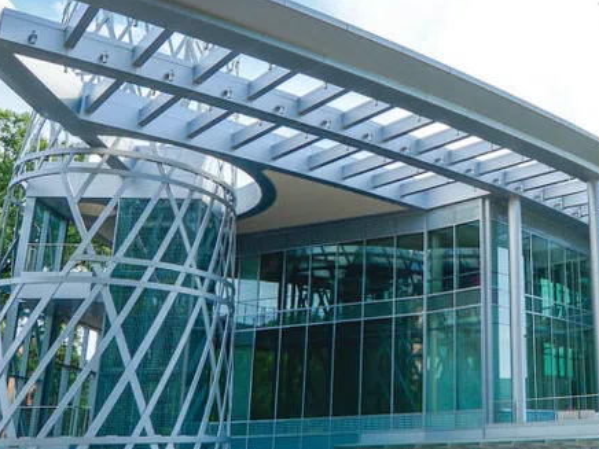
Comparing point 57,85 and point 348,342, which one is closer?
point 57,85

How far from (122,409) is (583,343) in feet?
42.0

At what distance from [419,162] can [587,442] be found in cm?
765

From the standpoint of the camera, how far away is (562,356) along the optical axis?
23677mm

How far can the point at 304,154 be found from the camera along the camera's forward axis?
72.5ft

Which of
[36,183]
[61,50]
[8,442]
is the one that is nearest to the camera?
[61,50]

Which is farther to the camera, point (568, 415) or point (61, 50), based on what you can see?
point (568, 415)

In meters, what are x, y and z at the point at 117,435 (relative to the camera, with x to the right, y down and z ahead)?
(-3.76, 4.66, 20.72)

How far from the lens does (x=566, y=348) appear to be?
24000mm

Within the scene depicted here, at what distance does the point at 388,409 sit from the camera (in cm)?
2403

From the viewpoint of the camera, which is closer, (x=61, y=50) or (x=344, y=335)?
(x=61, y=50)

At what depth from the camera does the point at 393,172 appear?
23.4 meters

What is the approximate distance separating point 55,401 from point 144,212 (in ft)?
17.4

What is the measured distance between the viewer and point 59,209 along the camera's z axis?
963 inches

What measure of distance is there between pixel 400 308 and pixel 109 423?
313 inches

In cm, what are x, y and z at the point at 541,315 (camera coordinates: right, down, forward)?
(676, 257, 2329)

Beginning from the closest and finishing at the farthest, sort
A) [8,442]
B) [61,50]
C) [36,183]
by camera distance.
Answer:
[61,50] < [8,442] < [36,183]

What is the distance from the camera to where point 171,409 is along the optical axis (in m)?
21.6

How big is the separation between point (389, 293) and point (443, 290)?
75.7 inches

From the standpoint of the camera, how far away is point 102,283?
2103 cm

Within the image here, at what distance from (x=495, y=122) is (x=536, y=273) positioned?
6.43 meters

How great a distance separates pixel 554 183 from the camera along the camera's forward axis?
22887 mm

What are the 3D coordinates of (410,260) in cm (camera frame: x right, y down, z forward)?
(324, 104, 2481)
